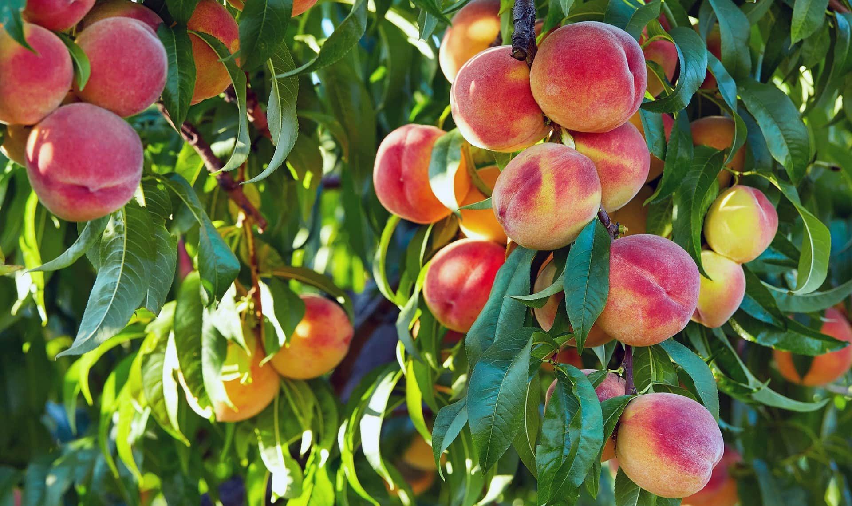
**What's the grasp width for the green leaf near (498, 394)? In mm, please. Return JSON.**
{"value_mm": 33}

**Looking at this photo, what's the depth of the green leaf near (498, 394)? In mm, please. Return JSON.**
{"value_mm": 750}

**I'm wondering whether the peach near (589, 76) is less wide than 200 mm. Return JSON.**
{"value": true}

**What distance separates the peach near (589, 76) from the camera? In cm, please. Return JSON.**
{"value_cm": 80.1}

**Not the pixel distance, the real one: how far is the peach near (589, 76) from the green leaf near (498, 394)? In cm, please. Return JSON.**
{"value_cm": 21.3}

